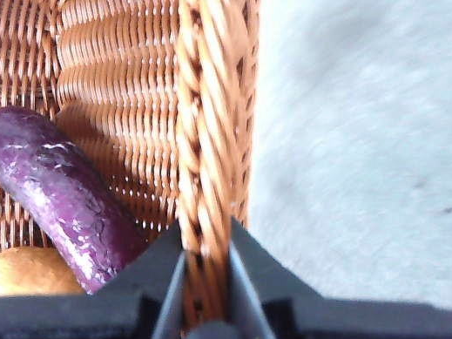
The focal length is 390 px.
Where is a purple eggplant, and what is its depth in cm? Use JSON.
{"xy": [57, 190], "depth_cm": 17.6}
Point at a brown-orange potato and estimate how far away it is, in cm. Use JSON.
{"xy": [22, 272], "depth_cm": 19.4}
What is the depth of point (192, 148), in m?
0.108
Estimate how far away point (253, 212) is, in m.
0.349
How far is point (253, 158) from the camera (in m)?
0.360
